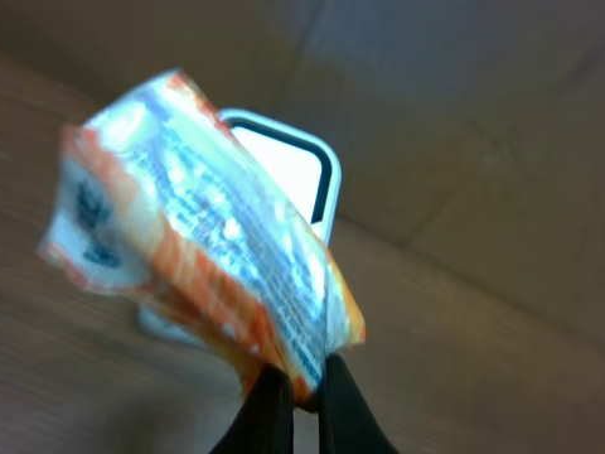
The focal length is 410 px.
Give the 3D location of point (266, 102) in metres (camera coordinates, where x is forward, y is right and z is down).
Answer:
(0.305, -0.027, -0.092)

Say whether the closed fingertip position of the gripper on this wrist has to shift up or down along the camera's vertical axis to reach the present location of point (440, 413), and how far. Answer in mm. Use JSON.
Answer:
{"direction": "down", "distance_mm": 94}

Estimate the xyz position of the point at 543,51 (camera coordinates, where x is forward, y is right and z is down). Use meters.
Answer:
(0.222, 0.134, -0.098)

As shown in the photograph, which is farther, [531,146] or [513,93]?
[531,146]

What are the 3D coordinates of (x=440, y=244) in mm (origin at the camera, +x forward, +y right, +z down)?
(359, 122, 15)

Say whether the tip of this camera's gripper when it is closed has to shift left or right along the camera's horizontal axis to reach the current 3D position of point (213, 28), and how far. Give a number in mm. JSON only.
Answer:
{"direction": "left", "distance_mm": 62}

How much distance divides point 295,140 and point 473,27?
11.9 cm

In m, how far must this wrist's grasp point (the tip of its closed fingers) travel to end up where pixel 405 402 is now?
0.212

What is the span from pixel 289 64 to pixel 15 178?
199mm

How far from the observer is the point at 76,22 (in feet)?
1.009

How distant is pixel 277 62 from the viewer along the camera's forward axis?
0.278 meters

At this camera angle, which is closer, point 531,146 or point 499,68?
point 499,68

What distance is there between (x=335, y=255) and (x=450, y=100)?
0.463ft

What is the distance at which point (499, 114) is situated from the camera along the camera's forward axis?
0.256 metres

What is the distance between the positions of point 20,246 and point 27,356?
70 mm

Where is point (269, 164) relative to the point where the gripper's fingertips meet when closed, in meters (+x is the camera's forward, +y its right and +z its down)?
(0.147, -0.022, -0.071)

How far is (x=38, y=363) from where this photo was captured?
0.222 meters

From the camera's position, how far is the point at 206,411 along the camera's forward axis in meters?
0.235

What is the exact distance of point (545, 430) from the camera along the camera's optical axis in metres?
0.299

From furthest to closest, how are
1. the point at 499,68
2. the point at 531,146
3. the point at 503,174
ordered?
the point at 503,174 > the point at 531,146 > the point at 499,68

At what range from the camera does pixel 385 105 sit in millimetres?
277

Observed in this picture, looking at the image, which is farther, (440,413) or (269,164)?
(440,413)

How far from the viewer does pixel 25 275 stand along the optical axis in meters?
0.245

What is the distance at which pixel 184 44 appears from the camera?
0.292 metres

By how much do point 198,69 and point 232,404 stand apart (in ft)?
0.761

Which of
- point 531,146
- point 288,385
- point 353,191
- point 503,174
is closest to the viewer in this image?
point 288,385

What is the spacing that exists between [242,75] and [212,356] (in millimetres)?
194
